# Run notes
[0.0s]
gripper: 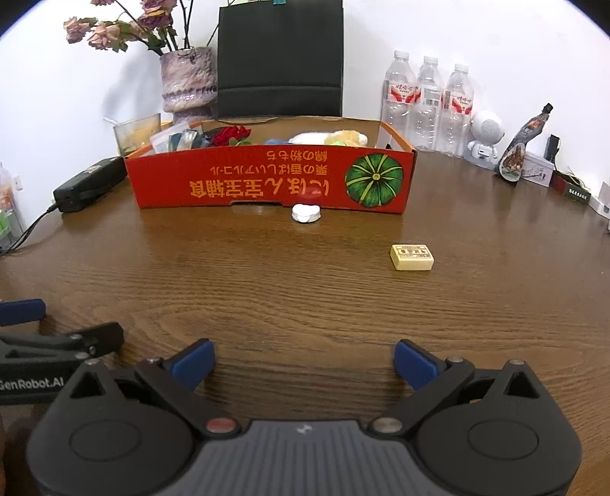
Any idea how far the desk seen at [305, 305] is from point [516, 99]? 711 millimeters
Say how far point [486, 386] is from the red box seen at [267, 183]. 262 millimeters
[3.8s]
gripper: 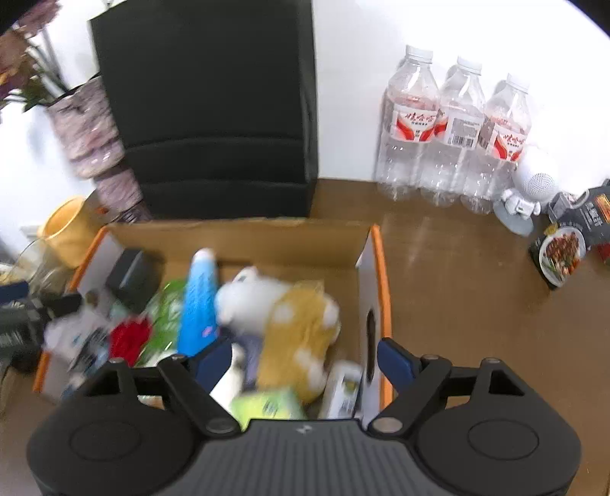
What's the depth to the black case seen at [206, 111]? 254 millimeters
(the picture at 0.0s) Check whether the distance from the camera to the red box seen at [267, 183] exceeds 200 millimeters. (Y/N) Y
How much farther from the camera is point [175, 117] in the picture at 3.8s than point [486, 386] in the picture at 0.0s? 187 millimeters
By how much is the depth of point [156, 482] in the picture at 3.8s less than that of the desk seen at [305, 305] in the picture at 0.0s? 152 millimeters
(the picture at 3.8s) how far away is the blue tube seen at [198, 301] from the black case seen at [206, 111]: 201 millimeters
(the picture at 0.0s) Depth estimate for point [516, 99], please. 437 millimeters
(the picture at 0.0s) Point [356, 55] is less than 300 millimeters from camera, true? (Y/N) N
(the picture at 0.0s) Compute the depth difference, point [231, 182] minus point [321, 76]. -155 millimeters
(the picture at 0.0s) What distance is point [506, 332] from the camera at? 163 millimeters
